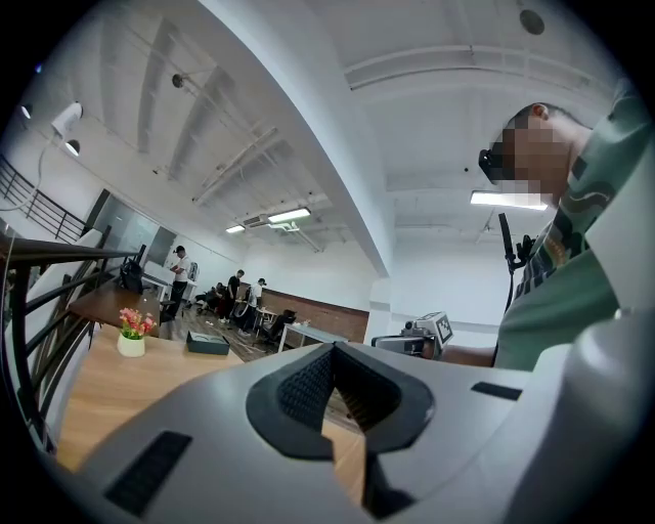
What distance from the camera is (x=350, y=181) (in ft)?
4.045

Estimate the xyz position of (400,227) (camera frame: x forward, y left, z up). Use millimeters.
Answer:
(2911, -1393, 743)

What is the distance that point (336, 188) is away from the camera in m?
1.190

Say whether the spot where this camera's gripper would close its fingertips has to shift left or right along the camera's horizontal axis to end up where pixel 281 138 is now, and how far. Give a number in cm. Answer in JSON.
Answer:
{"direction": "left", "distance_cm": 76.8}

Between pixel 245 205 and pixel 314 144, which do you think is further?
pixel 245 205

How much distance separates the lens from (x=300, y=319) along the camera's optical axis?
12.733 feet

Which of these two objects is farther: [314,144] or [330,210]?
[330,210]

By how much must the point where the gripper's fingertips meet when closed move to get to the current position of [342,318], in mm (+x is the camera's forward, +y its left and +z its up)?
(3272, -245, -1171)

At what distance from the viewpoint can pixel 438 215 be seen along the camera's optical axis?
2.512m

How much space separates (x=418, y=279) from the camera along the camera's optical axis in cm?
277.7

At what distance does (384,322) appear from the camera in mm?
2743

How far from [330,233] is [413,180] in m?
2.341

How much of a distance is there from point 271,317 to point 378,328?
303.9cm

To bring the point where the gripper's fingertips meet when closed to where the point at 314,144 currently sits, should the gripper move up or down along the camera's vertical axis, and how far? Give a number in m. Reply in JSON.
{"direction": "up", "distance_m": 0.828}

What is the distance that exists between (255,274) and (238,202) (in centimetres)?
258.9

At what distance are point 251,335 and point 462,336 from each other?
484.3cm

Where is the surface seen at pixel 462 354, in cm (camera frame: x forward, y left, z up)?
(26.0, -29.8, -20.5)

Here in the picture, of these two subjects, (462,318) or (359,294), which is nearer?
(462,318)

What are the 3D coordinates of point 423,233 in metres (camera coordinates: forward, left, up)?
(2.911, -1.908, 0.641)

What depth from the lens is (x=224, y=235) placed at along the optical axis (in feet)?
17.608

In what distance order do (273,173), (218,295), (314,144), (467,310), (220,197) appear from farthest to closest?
(218,295), (220,197), (273,173), (467,310), (314,144)

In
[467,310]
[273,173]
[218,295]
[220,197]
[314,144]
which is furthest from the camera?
[218,295]

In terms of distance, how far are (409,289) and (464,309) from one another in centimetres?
108.7

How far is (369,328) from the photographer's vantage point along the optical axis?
283.5cm

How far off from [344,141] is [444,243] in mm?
2783

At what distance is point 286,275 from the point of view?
179.40 inches

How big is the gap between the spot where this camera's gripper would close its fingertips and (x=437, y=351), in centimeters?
29.0
